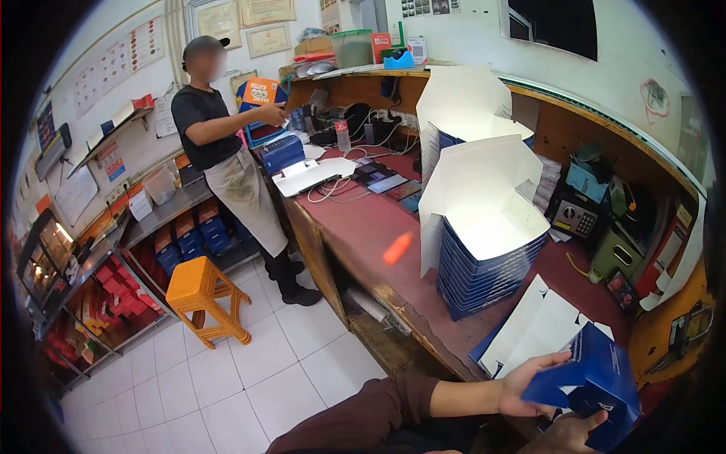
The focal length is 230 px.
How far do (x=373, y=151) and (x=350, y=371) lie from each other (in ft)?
3.732

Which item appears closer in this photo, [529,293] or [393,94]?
[529,293]

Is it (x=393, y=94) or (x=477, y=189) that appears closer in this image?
(x=477, y=189)

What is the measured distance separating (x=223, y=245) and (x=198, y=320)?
61.2cm

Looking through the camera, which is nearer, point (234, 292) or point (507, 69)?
point (507, 69)

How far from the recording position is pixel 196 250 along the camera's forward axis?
140.9cm

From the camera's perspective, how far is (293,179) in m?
0.970

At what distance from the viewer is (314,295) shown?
4.763 feet

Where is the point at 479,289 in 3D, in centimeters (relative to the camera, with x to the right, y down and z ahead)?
(19.9, 9.0, 37.6)

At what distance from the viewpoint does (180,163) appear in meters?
1.358

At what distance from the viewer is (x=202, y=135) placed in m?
0.629

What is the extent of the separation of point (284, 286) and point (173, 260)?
95.4 centimetres

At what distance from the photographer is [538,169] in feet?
1.111

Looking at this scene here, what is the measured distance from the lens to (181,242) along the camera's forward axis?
1.311 meters

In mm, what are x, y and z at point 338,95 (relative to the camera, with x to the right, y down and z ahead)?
(-243, -1213, 1690)

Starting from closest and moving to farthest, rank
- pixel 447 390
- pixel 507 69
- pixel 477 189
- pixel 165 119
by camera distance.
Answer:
pixel 447 390, pixel 477 189, pixel 507 69, pixel 165 119

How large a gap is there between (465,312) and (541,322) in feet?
0.650

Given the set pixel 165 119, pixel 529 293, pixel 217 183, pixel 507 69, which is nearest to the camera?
pixel 529 293

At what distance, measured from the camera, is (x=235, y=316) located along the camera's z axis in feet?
3.739

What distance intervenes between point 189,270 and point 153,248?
738mm

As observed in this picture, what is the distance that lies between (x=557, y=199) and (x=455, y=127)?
1.412 feet

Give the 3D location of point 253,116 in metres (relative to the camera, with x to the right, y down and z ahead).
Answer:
(-0.437, -0.467, 0.721)

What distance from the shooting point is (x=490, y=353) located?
1.181 ft
